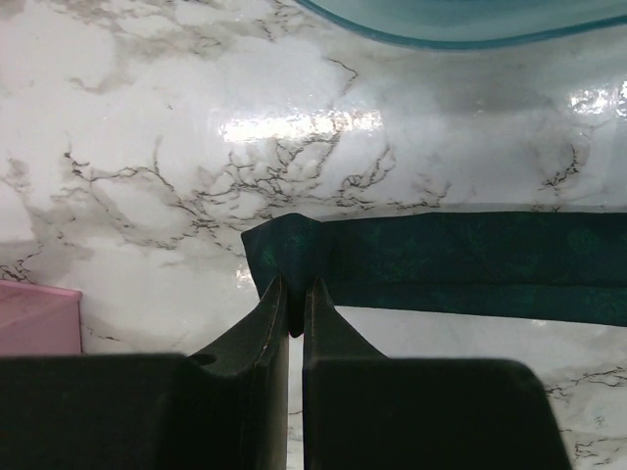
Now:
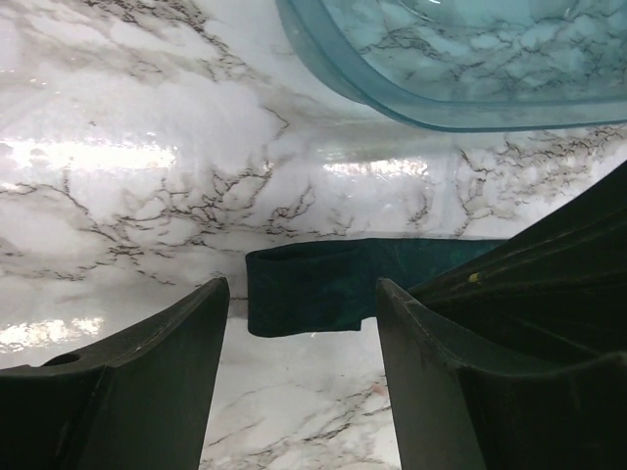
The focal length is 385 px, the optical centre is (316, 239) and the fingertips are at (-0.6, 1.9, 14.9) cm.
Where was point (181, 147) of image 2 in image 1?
[244, 119]
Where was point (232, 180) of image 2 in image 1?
[296, 148]
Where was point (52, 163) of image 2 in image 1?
[145, 147]
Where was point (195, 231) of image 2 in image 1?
[262, 205]
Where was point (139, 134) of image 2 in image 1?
[206, 111]
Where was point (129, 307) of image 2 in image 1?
[213, 276]
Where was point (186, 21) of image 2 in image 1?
out of view
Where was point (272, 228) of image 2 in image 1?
[343, 200]
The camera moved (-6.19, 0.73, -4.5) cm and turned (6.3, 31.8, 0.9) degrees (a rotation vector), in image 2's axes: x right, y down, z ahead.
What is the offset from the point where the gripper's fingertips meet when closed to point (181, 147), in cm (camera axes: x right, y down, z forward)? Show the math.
Match in image 1: (244, 119)
Lens distortion: small
Corrected for the turn = (244, 119) rotated by (-6.3, -31.8, -0.9) degrees = (-30, 138)
Parallax in x = -30 - 181 = -211 px
Pixels from centre = -30 - 316 = -346 px
Depth = (focal length * move right - pixels from centre * move ahead) / parallax = (385 * (-6.19) - (-346) * (-4.5)) / (-211) = (-2383.15 - 1557) / (-211) = -3940.15 / (-211) = 18.7 cm
Right of the camera = (x - centre x) * depth / focal length = (181 - 316) * 18.7 / 385 = -6.6 cm
Down from the camera = (y - centre y) * depth / focal length = (147 - 239) * 18.7 / 385 = -4.5 cm
Offset = (right, down, depth) - fingertips = (-6.6, -4.5, 18.7) - (-0.6, 1.9, 14.9) = (-6.0, -6.4, 3.8) cm
If I closed now, would that point be between the fingertips? no
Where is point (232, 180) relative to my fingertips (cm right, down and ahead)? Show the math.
Match in image 1: (296, 148)
Lens distortion: small
Corrected for the turn = (296, 148) rotated by (-6.3, -31.8, -0.9) degrees = (50, 181)
Parallax in x = 50 - 232 = -182 px
Pixels from centre = 50 - 316 = -266 px
Depth = (focal length * move right - pixels from centre * move ahead) / parallax = (385 * (-6.19) - (-266) * (-4.5)) / (-182) = (-2383.15 - 1197) / (-182) = -3580.15 / (-182) = 19.7 cm
Right of the camera = (x - centre x) * depth / focal length = (232 - 316) * 19.7 / 385 = -4.3 cm
Down from the camera = (y - centre y) * depth / focal length = (180 - 239) * 19.7 / 385 = -3.0 cm
Offset = (right, down, depth) - fingertips = (-4.3, -3.0, 19.7) - (-0.6, 1.9, 14.9) = (-3.7, -4.9, 4.8) cm
If I closed now, would that point be between the fingertips? no
